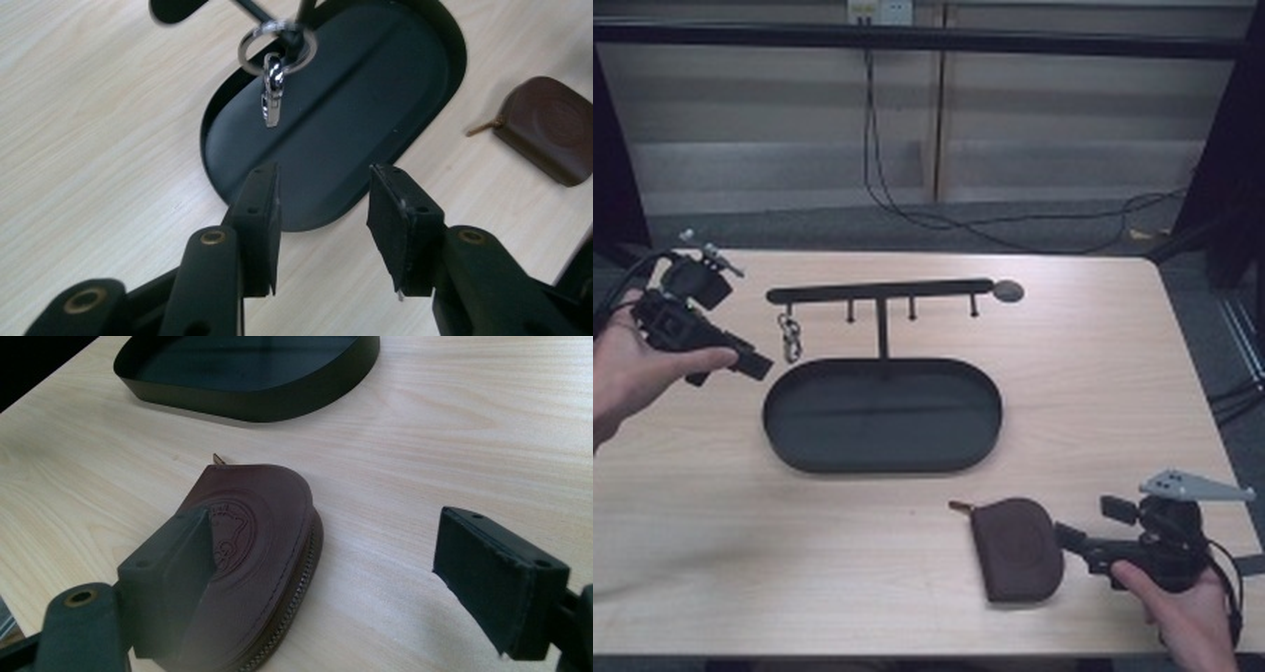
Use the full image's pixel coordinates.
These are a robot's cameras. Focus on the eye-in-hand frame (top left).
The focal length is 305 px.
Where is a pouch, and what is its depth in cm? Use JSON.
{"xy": [552, 129], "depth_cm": 30.1}
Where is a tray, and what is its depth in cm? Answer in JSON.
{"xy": [350, 119], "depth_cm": 29.8}
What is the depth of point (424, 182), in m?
0.297
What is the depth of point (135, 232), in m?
0.249
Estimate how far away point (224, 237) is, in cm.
7.1
